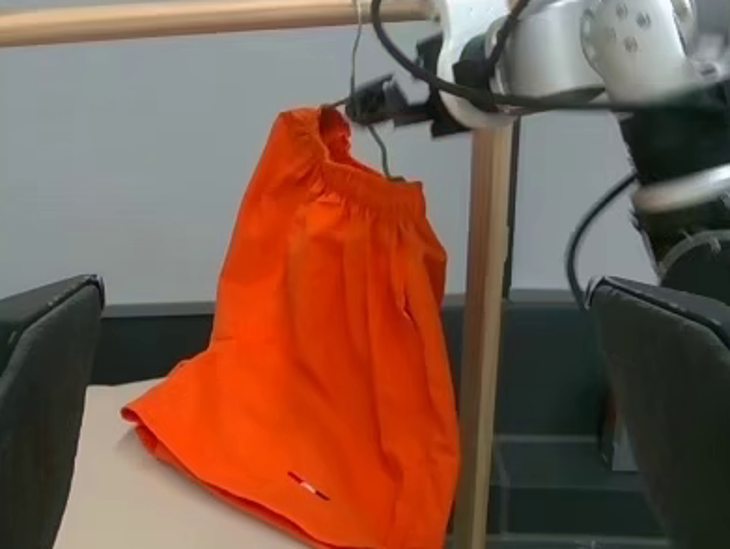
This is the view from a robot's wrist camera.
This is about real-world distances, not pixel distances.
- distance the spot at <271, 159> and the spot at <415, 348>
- 7.4 inches.
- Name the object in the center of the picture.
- It is a pair of orange shorts on a wire hanger.
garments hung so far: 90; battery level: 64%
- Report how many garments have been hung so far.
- 90 garments
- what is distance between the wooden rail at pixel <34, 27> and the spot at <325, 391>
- 14.1 inches.
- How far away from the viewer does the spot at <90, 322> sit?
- 3.7 inches.
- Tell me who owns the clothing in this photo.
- The photo can't show that.
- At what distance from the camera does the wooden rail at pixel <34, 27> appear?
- 21.2 inches.
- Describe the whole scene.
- A pair of bright orange shorts hangs from a wire hanger beside a wooden frame, with the lower edge near a pale surface. A white and black robot arm reaches in from the upper right, and dark gripper fingers show at the left and right edges. The background is a light grey wall above a dark lower section.
